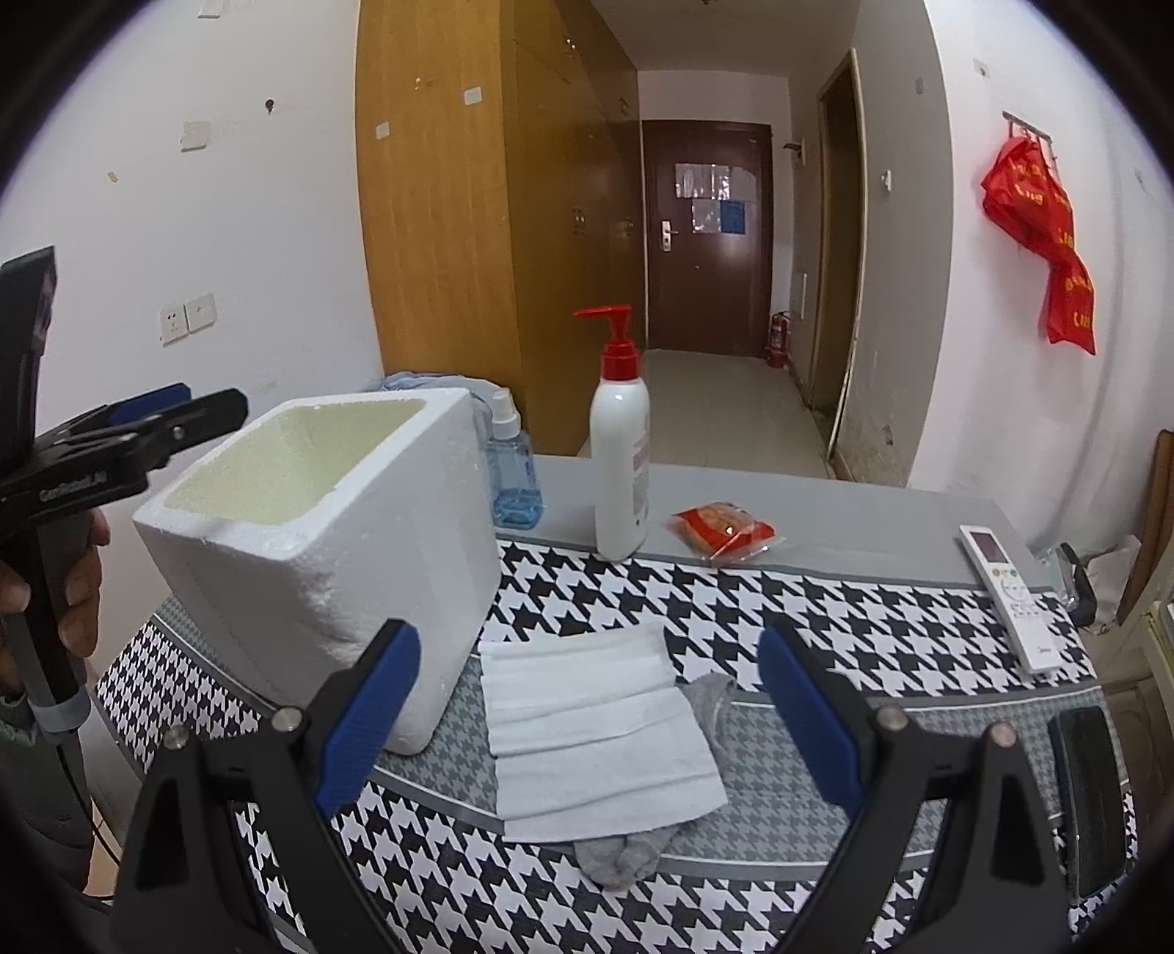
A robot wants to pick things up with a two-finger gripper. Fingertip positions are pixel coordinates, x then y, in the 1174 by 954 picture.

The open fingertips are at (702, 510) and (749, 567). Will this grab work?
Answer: Yes

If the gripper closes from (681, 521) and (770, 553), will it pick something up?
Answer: No

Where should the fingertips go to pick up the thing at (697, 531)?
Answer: [[682, 543], [786, 550]]

